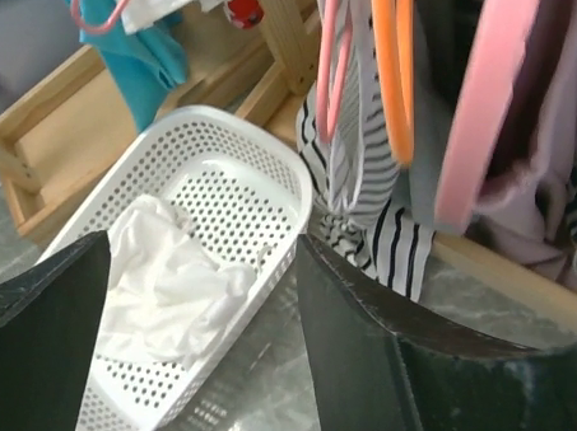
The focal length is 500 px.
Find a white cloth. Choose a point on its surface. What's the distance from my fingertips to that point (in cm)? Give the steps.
Where the fingertips would meet: at (198, 243), depth ≈ 14.9 cm
White cloth: at (175, 298), depth ≈ 52.5 cm
Ahead = object depth − fingertip depth = 52.5 − 14.9 = 37.6 cm
Right of the fingertips ≈ -3.8 cm
Down from the fingertips ≈ 10.4 cm
Distance = √(ahead² + right² + down²) = √(37.6² + (-3.8)² + 10.4²) = 39.2 cm
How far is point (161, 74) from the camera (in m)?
0.562
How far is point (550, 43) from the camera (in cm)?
19.4
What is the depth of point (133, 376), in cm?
55.5
